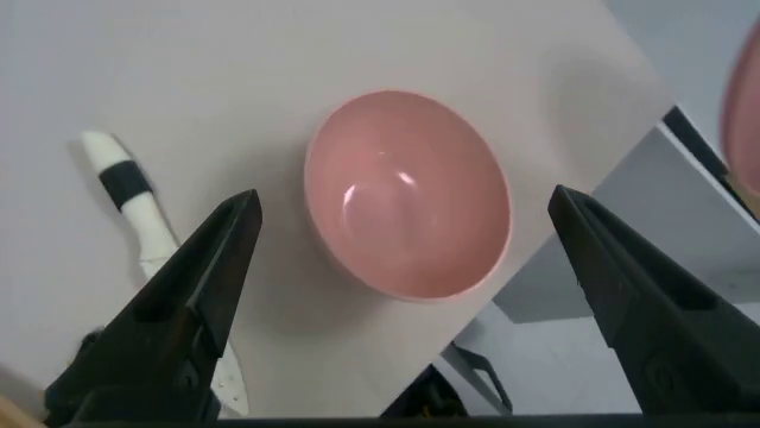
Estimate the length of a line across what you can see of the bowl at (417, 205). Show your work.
True span: about 14.5 cm
Edges: (329, 117), (486, 275)
Span in pixels = sqrt((486 - 329)^2 + (275 - 117)^2) = 223 px
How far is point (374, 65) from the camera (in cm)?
37.7
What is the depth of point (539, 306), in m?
1.041
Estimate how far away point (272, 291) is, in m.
0.272
